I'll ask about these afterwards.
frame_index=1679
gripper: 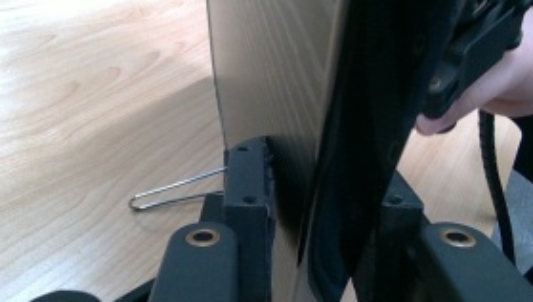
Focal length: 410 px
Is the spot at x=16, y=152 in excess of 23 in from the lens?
No.
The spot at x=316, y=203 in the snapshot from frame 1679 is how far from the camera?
About 3.0 in.
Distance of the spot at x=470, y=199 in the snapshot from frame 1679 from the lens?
Roughly 16.3 in.
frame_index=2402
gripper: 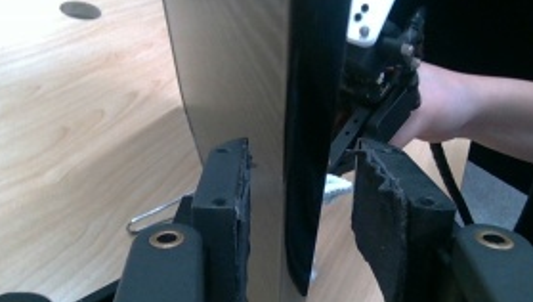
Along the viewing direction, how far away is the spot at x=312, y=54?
About 3.1 in.
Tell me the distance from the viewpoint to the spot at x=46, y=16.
Estimated at 19.7 in.
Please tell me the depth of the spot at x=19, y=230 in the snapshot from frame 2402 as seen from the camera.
11.0 in or so.
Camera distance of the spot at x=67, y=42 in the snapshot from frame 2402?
It's about 18.4 in away.
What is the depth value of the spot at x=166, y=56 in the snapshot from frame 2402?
I'd estimate 20.1 in.
